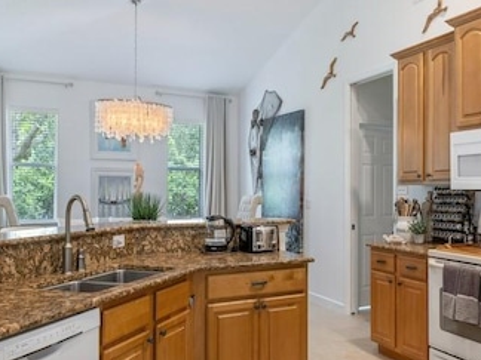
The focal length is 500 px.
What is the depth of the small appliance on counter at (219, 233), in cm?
338.9
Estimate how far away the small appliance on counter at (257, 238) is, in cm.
334.0
